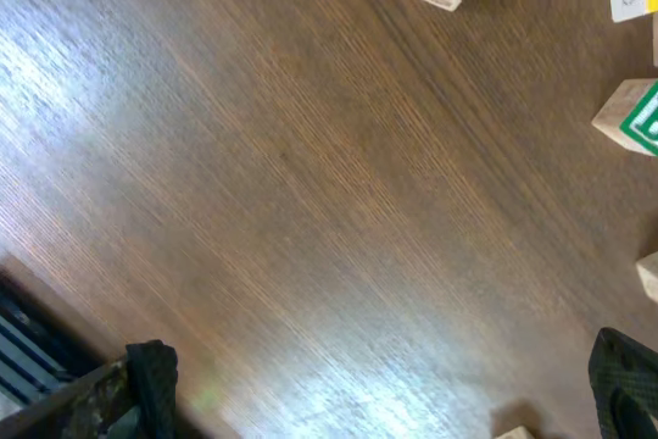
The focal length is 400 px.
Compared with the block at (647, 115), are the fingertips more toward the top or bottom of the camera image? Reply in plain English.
The fingertips are closer to the bottom edge than the block at (647, 115).
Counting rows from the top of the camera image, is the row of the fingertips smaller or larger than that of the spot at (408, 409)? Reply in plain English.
The row number is smaller for the fingertips.
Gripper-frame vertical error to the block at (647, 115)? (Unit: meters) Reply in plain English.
The up/down move of the end effector in its own frame that lines it up with the block at (647, 115) is 0.031 meters up.
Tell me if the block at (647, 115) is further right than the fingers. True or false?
true
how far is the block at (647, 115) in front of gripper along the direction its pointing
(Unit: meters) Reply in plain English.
The approach-axis offset between the TCP and the block at (647, 115) is 0.140 meters.
